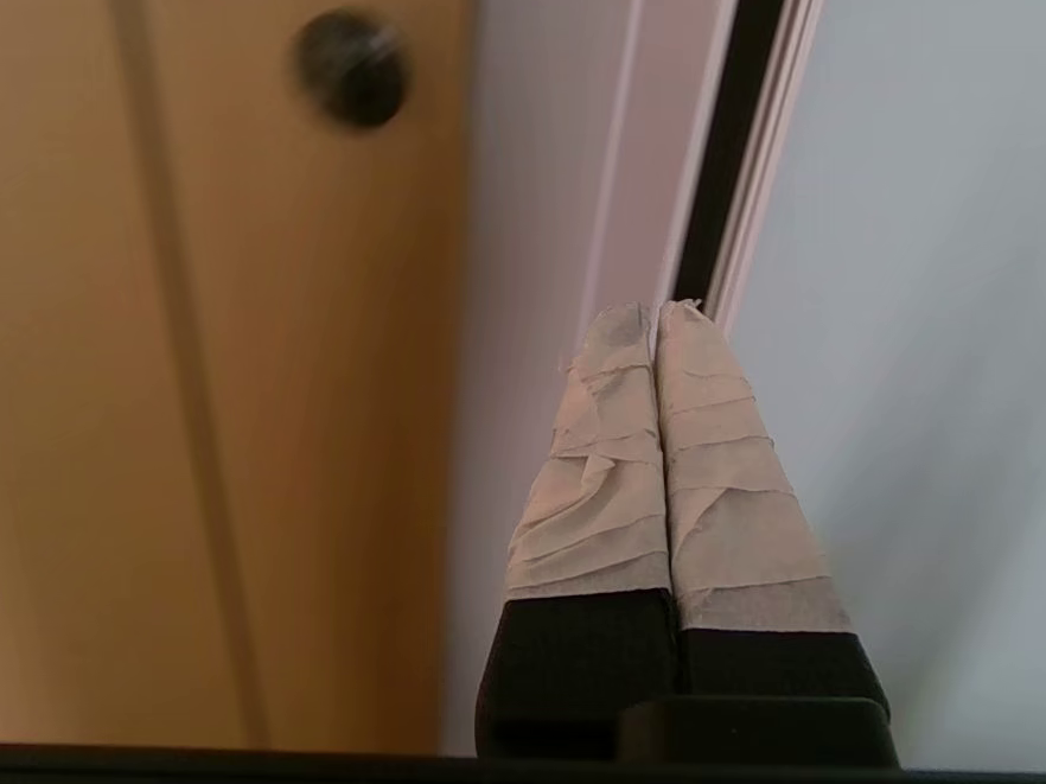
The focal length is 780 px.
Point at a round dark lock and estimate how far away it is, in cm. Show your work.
Location: (350, 58)
Edge pixels: (298, 40), (405, 93)
Apparent size = sqrt((405 - 298)^2 + (93 - 40)^2) = 119 px
True size ≈ 6.0 cm
Distance = focal length * true size / apparent size = 780 * 6.0 / 119 = 39.3 cm
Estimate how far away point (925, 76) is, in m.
0.490
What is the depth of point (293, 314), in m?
0.466
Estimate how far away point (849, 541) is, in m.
0.706
